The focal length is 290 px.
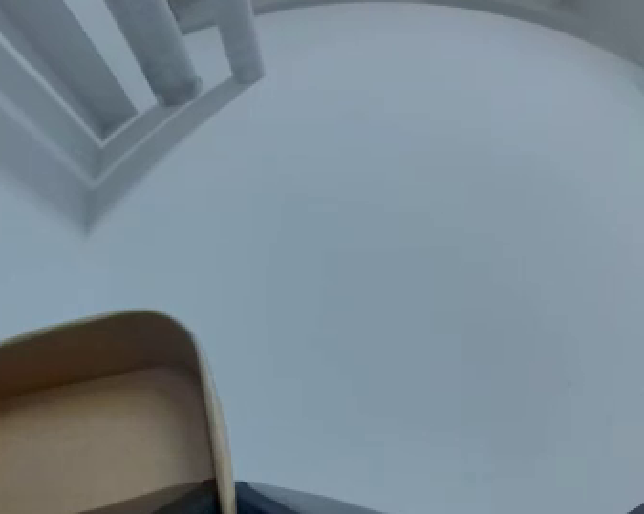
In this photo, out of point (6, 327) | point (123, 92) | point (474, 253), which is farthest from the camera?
point (123, 92)

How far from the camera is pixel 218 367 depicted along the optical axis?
1.591 feet

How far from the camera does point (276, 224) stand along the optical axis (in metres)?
0.64

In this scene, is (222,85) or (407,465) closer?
(407,465)

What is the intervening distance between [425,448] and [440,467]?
48mm

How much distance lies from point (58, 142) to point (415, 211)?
909 millimetres

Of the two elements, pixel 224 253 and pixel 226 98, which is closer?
pixel 224 253

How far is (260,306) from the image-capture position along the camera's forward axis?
1.802 ft

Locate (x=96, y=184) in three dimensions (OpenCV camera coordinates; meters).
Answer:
(-0.631, -0.257, 0.695)

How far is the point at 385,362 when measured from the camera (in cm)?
52.2

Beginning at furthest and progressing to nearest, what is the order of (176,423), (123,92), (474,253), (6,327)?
(123,92), (474,253), (6,327), (176,423)

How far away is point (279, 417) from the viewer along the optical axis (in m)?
0.46

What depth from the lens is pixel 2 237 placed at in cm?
35.5

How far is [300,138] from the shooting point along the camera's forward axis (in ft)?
2.52

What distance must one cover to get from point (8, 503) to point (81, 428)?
0.210 feet

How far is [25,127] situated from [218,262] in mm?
587

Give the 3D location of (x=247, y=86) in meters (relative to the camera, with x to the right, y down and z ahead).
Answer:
(-0.198, -0.546, 0.882)

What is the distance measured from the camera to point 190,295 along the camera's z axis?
1.802 ft

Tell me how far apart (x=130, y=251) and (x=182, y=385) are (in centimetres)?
62.0

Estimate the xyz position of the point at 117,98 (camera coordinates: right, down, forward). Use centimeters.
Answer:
(-61.2, -57.5, 78.5)

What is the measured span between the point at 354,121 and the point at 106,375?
0.84m

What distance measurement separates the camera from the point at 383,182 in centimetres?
71.1
